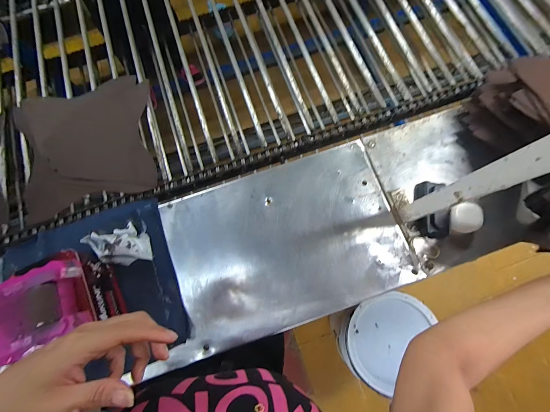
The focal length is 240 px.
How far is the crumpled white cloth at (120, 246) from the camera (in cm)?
45.2
